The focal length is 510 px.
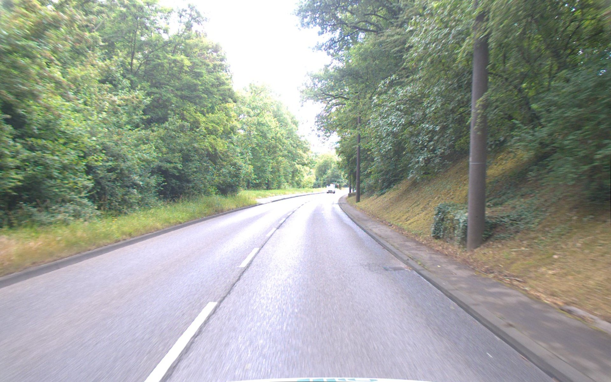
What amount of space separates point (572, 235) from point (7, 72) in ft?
34.6

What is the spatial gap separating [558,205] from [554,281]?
3.60m

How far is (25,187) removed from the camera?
11.7 metres

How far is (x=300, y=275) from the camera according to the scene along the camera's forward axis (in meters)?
9.01

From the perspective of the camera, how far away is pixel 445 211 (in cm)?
1311

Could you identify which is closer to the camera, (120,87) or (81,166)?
(81,166)

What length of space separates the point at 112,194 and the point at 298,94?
1369 inches

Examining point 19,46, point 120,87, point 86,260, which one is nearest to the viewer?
point 19,46

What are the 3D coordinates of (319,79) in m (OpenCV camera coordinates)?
(0.80, -9.53, 47.18)

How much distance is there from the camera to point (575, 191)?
10.3m

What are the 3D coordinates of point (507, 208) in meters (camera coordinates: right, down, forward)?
(4.52, 0.44, 11.81)

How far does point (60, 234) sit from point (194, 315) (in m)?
6.12

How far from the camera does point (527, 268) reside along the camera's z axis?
8422mm

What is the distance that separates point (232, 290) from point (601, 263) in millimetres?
5356

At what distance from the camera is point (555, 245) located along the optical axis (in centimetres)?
896

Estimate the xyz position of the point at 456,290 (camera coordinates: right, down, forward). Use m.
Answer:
(2.08, 1.40, 7.36)

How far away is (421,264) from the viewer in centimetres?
990

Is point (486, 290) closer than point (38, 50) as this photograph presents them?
Yes

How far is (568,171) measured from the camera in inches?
352

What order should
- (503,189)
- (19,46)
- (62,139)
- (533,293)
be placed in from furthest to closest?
(503,189)
(62,139)
(19,46)
(533,293)

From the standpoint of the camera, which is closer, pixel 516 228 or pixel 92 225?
pixel 516 228

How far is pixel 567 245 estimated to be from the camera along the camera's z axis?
856 cm

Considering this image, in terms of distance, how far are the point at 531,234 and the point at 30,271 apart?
8953 mm
